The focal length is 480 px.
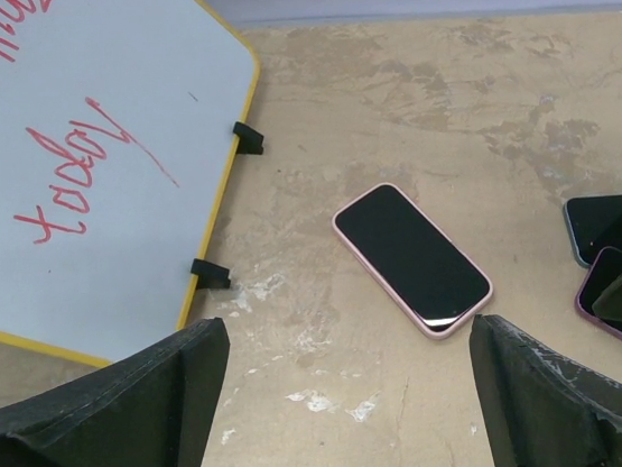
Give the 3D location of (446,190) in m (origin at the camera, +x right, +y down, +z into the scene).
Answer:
(0.134, -0.043, 0.463)

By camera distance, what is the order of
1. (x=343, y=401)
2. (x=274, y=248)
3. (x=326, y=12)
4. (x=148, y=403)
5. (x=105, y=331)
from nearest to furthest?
(x=148, y=403) < (x=105, y=331) < (x=343, y=401) < (x=274, y=248) < (x=326, y=12)

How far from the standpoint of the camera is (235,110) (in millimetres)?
494

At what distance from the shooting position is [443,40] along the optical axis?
1.851 feet

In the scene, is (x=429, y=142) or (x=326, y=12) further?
(x=326, y=12)

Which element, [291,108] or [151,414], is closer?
[151,414]

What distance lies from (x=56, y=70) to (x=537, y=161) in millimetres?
426

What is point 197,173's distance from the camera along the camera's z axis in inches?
17.49

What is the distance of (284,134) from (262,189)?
7.1 cm

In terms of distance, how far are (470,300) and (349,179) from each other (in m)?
0.170

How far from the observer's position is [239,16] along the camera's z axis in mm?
625

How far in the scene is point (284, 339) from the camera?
1.344 feet

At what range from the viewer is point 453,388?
0.374 meters

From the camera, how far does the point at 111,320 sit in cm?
36.2

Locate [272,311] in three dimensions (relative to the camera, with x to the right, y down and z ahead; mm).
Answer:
(-32, 67, 423)

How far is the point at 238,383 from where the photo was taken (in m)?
0.397

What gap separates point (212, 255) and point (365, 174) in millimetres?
167

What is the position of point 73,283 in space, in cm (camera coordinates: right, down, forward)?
(-16.0, 3.4, 35.0)

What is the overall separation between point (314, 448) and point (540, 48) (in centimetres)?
50.2

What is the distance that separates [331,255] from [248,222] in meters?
0.087

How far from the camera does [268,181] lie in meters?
0.490

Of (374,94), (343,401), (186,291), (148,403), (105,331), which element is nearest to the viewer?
(148,403)

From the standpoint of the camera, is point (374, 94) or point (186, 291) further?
point (374, 94)
